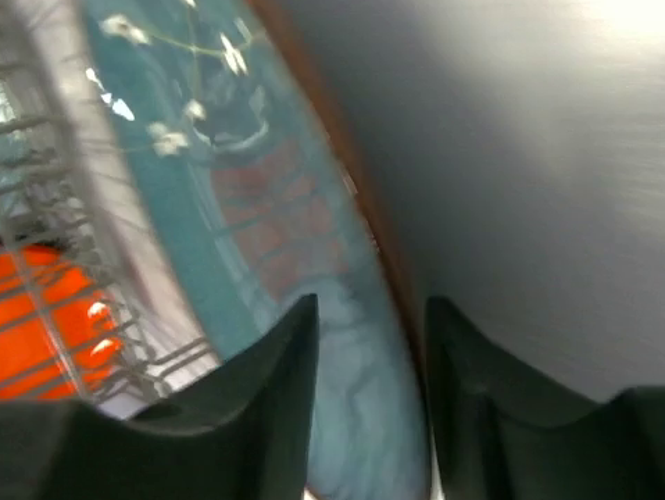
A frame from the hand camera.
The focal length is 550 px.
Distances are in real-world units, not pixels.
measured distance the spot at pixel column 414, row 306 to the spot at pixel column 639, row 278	7 cm.
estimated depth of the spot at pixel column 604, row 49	8 cm.
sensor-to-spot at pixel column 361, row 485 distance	17 cm.
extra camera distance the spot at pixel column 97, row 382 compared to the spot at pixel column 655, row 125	42 cm.
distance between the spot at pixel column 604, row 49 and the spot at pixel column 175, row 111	16 cm.
